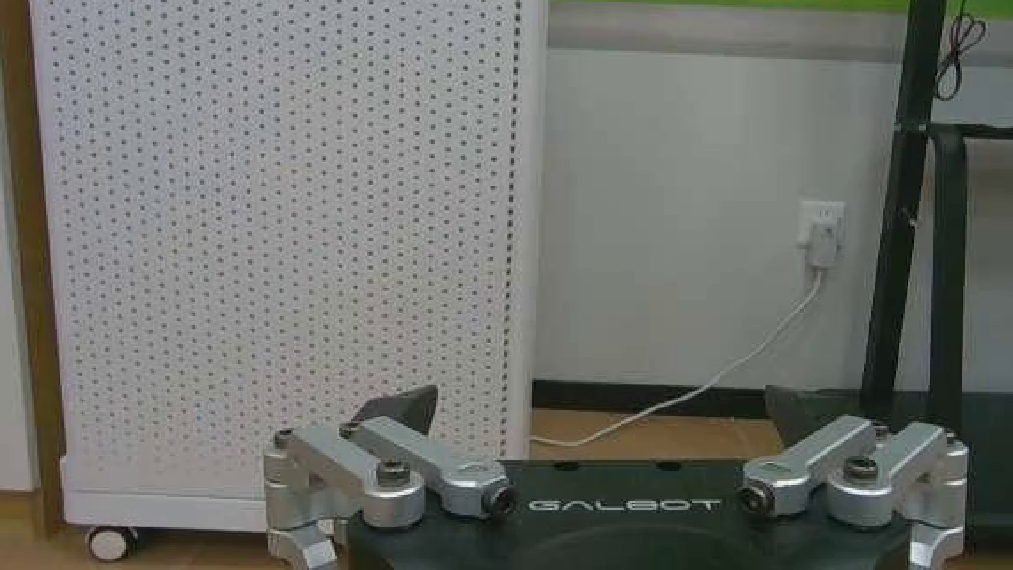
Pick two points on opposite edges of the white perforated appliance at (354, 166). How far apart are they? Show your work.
Real size: about 54.4 cm
Edges: (45, 166), (534, 166)
Size in pixels = 534 - 45 = 489 px
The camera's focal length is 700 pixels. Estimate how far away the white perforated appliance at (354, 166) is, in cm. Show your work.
Depth = focal length * real size / size in pixels = 700 * 54.4 / 489 = 77.9 cm
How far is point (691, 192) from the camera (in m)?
1.298
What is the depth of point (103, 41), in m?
0.746
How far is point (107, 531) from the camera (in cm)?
85.7
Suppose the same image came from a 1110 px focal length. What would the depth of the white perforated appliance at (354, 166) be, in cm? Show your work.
Depth = focal length * real size / size in pixels = 1110 * 54.4 / 489 = 123.5 cm
